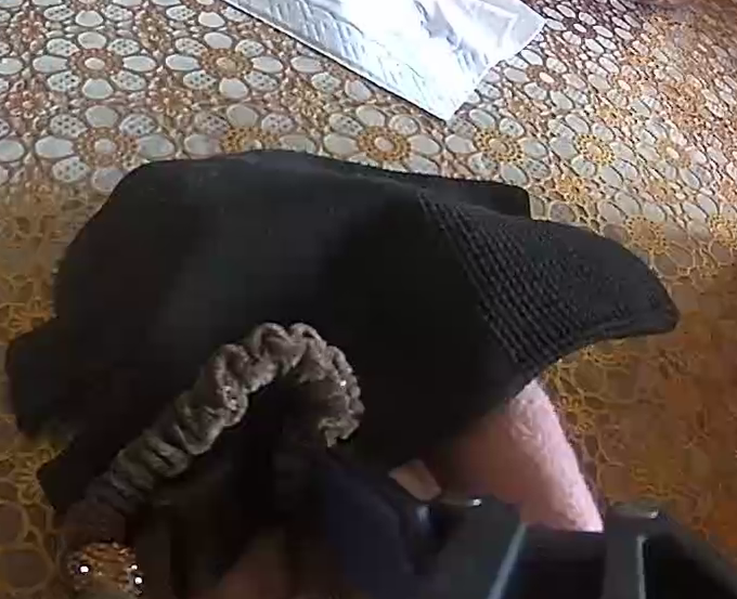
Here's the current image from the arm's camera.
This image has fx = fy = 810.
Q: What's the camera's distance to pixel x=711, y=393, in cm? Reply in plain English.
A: Pixel x=711, y=393 appears at a camera distance of 25.3 centimeters.
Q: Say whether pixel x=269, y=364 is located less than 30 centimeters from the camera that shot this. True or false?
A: true
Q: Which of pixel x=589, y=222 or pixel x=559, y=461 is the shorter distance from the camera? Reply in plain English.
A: In this photo, of pixel x=589, y=222 and pixel x=559, y=461, the one closer to the camera is pixel x=559, y=461.
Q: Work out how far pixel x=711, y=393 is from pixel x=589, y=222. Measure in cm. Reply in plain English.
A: In the real scene, pixel x=711, y=393 and pixel x=589, y=222 are separated by 7.6 centimeters, point to point.
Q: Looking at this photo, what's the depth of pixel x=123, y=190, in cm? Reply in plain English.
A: The depth of pixel x=123, y=190 is 18.3 centimeters.
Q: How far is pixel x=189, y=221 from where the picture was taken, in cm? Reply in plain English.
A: From the lens, pixel x=189, y=221 is about 17.4 centimeters away.
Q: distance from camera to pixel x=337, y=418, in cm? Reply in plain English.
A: The distance between the camera and pixel x=337, y=418 comes out to 15.2 centimeters.
